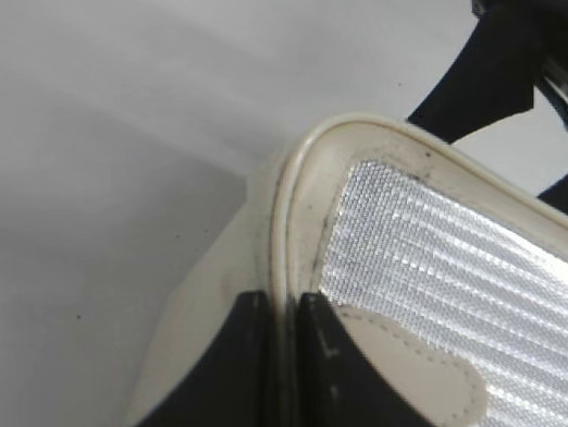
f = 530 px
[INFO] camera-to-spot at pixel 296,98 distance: 32 centimeters
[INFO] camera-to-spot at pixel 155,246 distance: 26 centimeters
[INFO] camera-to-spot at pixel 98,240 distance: 25 centimeters
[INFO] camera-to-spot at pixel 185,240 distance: 26 centimeters
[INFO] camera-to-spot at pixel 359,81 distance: 34 centimeters
